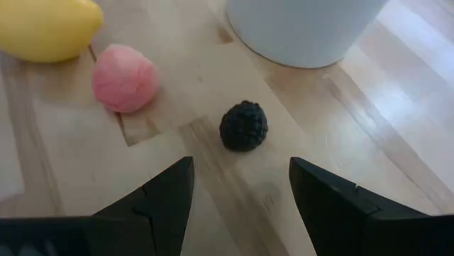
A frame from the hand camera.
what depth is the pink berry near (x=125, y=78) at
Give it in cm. 10.5 centimeters.
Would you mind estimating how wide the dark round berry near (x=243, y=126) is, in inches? 0.9 inches.
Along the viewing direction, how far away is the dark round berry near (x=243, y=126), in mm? 108 millimeters.
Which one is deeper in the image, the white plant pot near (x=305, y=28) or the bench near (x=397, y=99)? The bench.
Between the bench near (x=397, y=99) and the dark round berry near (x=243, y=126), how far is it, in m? 0.118 meters.
